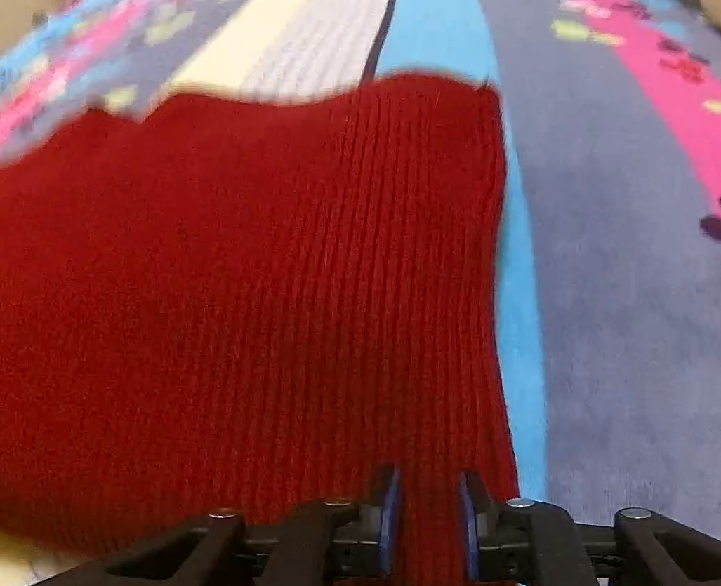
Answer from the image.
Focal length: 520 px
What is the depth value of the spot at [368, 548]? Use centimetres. 8.3 cm
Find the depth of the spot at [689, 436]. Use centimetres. 17.9 cm
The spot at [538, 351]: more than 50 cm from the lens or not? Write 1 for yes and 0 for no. 0
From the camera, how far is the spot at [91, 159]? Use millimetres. 296 mm
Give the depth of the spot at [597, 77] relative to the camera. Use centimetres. 39.1 cm
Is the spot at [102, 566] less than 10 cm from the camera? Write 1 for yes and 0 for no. 1
